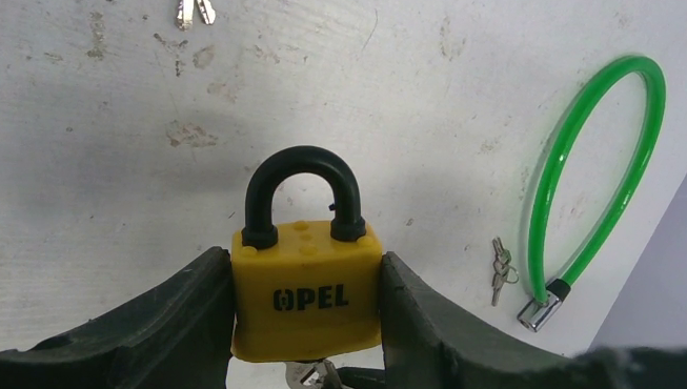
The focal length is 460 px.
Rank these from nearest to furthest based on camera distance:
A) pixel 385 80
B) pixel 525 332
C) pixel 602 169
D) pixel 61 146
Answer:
1. pixel 61 146
2. pixel 385 80
3. pixel 602 169
4. pixel 525 332

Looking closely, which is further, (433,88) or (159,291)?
(433,88)

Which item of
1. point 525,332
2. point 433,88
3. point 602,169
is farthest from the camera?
point 525,332

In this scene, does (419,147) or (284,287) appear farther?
(419,147)

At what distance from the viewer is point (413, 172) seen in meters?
0.28

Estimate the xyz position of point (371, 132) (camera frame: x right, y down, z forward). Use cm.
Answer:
(1.5, -3.3, 24.7)

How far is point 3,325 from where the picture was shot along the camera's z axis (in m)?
0.17

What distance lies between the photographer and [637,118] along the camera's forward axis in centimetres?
43.7

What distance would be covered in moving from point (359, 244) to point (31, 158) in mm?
120

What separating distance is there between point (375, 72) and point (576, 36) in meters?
0.18

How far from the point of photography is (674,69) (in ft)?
1.45

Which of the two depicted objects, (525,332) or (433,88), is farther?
(525,332)

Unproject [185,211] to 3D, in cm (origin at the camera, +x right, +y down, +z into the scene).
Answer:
(-7.0, 0.8, 19.9)

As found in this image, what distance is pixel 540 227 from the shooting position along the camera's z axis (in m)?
0.37

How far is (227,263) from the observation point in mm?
127

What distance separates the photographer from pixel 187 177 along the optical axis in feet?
0.63

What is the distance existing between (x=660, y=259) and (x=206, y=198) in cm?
66.5

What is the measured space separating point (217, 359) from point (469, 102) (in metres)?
0.23

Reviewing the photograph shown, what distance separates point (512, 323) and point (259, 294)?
398 millimetres

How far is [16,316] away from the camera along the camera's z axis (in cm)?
17.3

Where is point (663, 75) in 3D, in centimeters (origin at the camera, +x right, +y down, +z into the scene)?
(29.4, -11.0, 43.3)

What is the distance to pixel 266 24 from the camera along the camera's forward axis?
188 mm

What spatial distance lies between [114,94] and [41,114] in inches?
0.98
